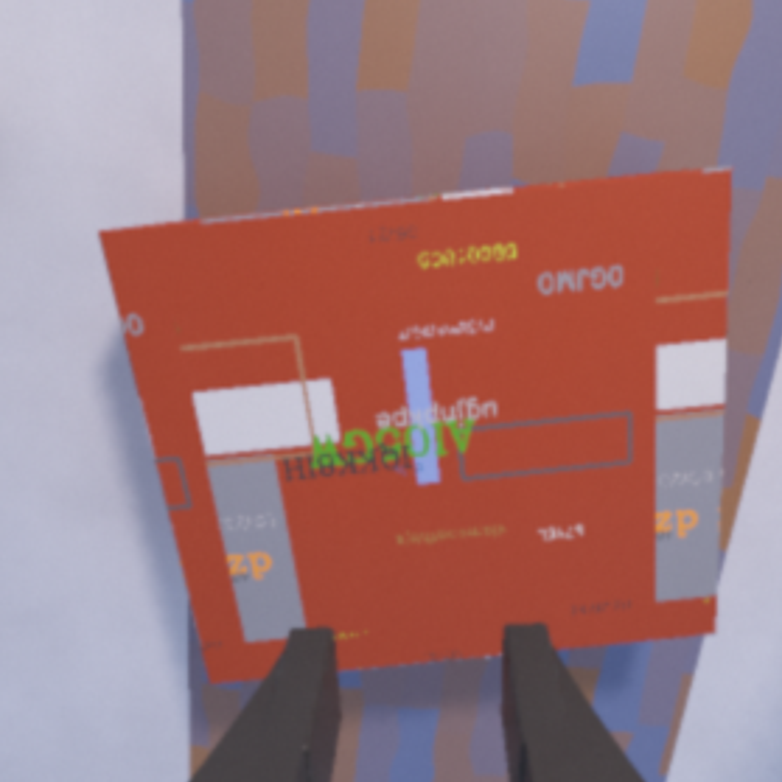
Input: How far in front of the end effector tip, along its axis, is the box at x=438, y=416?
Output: around 13.1 cm
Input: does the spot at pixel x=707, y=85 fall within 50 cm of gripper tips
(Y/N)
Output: Y
